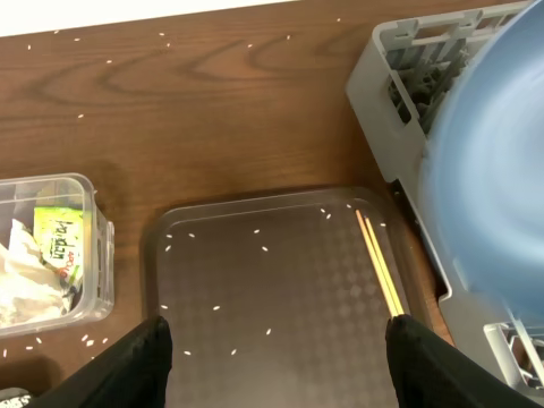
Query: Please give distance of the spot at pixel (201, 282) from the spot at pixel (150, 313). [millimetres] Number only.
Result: 60
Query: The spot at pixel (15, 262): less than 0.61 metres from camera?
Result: Yes.
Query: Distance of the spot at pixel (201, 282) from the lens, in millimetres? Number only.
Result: 404
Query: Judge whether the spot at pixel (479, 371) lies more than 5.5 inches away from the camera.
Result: No.
